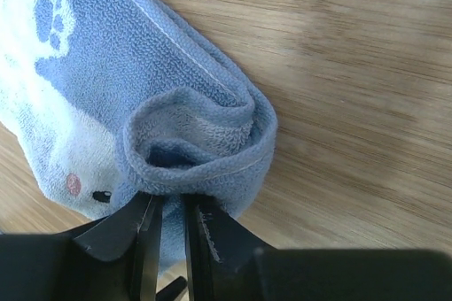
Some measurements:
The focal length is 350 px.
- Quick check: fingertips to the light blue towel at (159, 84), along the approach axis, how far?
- 21mm.
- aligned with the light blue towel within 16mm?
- No.
